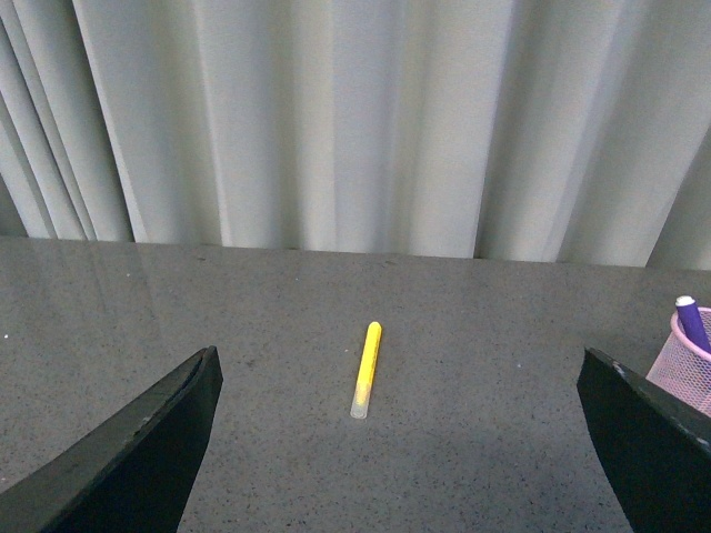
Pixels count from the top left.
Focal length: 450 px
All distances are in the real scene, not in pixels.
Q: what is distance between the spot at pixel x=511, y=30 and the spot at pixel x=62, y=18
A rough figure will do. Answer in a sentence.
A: Taking depth into account, the spot at pixel x=511, y=30 and the spot at pixel x=62, y=18 are 530 millimeters apart.
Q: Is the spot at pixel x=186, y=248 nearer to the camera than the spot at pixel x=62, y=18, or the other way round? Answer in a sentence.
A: In this photo, of the spot at pixel x=62, y=18 and the spot at pixel x=186, y=248, the one closer to the camera is the spot at pixel x=62, y=18.
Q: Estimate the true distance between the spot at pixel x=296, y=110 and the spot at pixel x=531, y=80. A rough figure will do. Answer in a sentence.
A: The actual distance between the spot at pixel x=296, y=110 and the spot at pixel x=531, y=80 is close to 305 millimeters.
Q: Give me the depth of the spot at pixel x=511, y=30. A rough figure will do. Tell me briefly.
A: The spot at pixel x=511, y=30 sits 515 millimeters from the camera.
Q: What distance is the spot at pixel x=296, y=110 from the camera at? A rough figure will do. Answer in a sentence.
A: The distance between the lens and the spot at pixel x=296, y=110 is 584 millimeters.
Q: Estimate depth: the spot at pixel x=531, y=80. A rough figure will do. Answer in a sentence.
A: Measured from the camera, the spot at pixel x=531, y=80 is 561 millimeters away.
